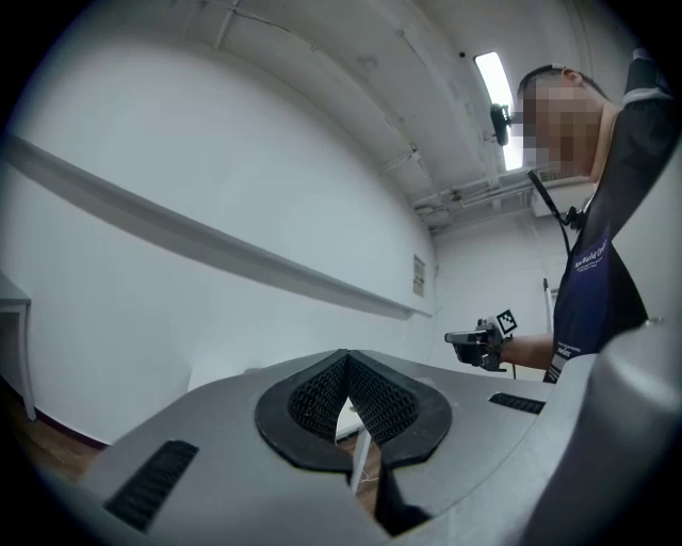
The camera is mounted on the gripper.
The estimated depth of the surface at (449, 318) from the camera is 240 centimetres.
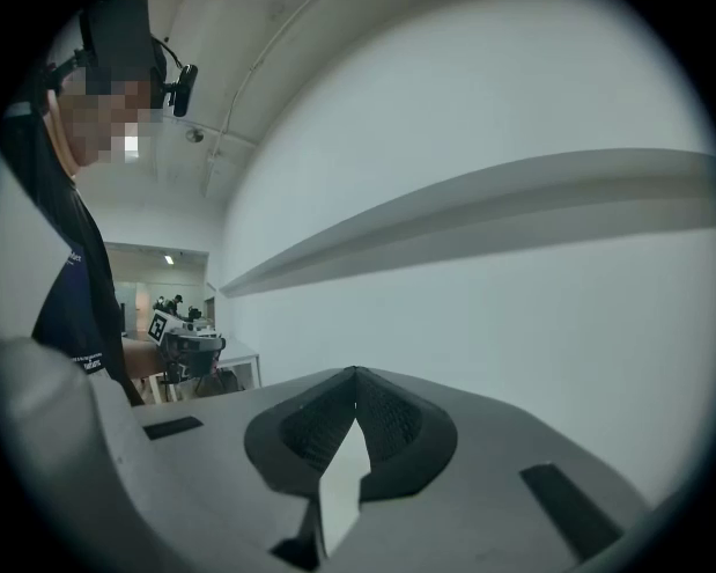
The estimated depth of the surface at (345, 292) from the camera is 81 centimetres.
